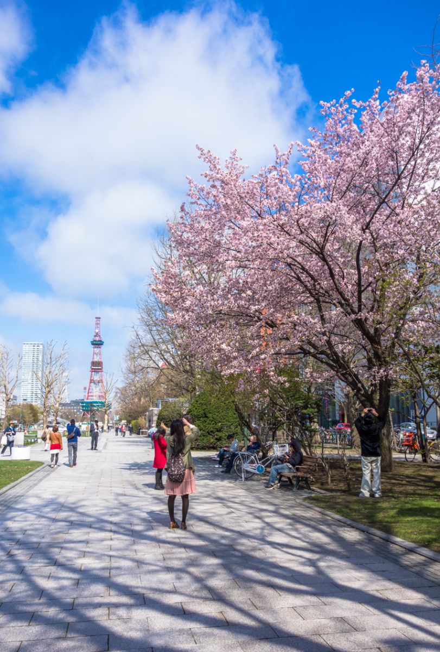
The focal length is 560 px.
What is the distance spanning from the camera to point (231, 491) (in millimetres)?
13531

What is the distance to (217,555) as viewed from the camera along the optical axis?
7.22m

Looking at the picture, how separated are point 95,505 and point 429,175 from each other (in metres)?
10.9

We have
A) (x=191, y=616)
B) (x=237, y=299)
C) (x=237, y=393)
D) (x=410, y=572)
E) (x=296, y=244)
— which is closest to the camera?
(x=191, y=616)

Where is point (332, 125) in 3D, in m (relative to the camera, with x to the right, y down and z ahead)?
(2.78, -4.92, 13.85)

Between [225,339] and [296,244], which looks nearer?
[296,244]

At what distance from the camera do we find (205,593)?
562cm

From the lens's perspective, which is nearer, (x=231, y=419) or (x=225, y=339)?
(x=225, y=339)

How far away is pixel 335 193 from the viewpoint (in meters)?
13.3

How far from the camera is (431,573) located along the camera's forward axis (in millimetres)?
6355

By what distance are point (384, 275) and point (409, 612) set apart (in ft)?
27.5

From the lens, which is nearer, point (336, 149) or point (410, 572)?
point (410, 572)

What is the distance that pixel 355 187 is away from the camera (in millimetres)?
13484

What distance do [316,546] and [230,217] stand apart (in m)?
9.18

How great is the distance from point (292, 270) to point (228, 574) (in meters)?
8.02

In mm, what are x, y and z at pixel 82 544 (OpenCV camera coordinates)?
(-1918, 3032, 7840)

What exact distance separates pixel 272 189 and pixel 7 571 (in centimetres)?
1022

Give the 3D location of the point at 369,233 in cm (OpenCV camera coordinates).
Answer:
(336, -208, 1268)

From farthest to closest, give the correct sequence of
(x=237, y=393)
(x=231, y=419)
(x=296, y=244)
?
(x=231, y=419) → (x=237, y=393) → (x=296, y=244)

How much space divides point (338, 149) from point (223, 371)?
21.1 ft

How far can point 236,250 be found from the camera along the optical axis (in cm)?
1431

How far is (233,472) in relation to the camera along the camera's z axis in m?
18.7

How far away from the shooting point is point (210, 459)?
2470cm
